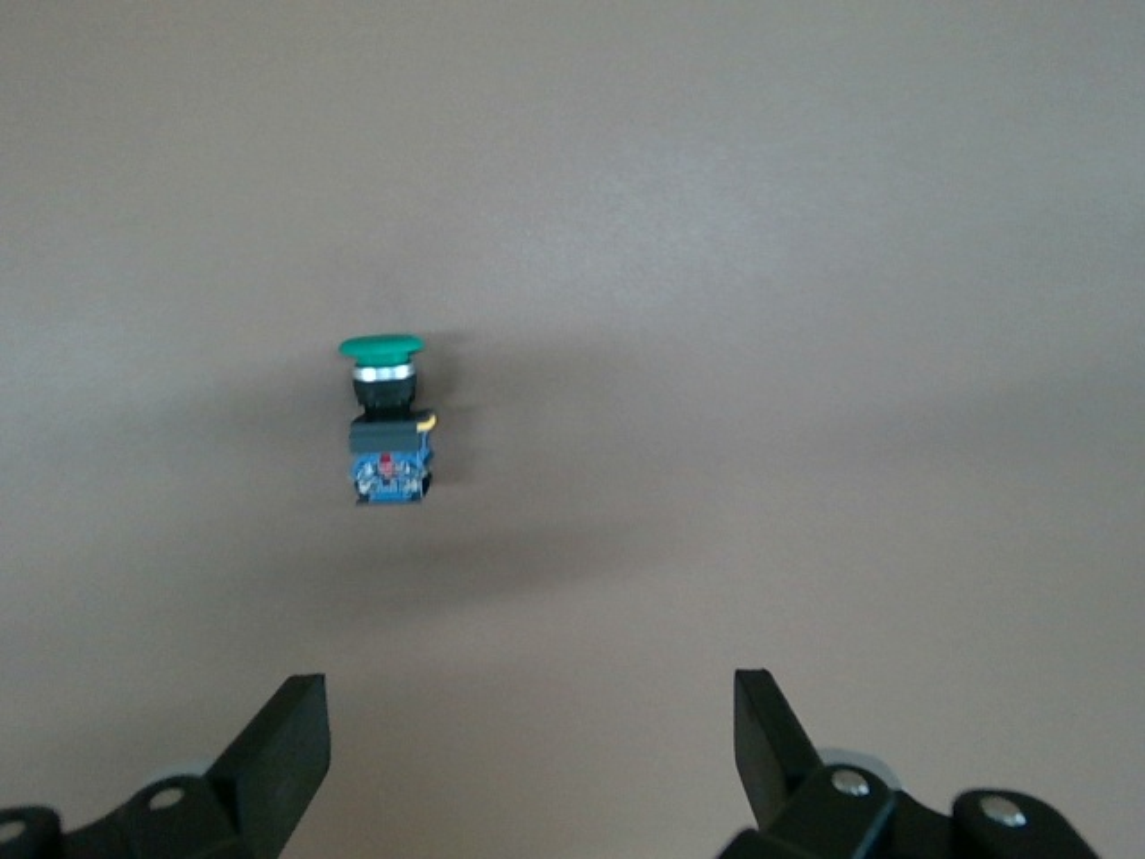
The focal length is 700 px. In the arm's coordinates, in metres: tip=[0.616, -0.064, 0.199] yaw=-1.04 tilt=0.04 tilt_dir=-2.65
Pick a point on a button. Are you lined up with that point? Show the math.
Button: at (385, 425)
Where the gripper would land: (552, 485)
Offset right in the picture: about -0.078 m
Offset up in the picture: about 0.037 m
Picture right, in the arm's axes = (cos(yaw), sin(yaw)) = (cos(-1.04), sin(-1.04)) = (0.506, -0.862)
Picture up, in the arm's axes = (-sin(yaw), cos(yaw)) = (0.862, 0.506)
Move = offset right * picture right + offset up * picture up = -0.078 * (0.506, -0.862) + 0.037 * (0.862, 0.506) = (-0.008, 0.086) m
New position = tip + move = (0.616, -0.064) + (-0.008, 0.086) = (0.608, 0.022) m
Length of the move = sqrt((-0.008)^2 + 0.086^2) = 0.086 m
Lined up (within 0.02 m)? 0.086 >= 0.02, so no
